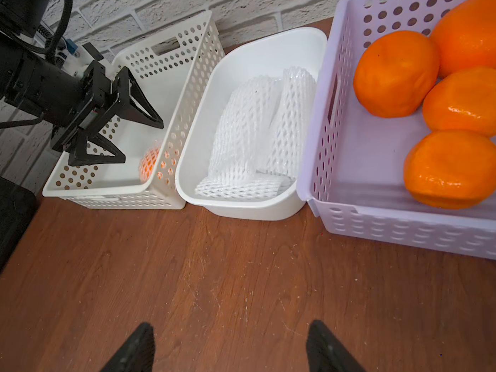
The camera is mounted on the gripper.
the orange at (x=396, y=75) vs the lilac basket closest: lilac basket
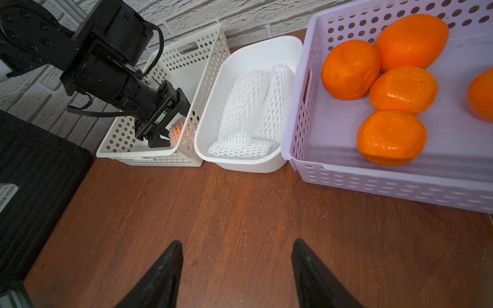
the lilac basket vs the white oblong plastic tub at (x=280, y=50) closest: lilac basket
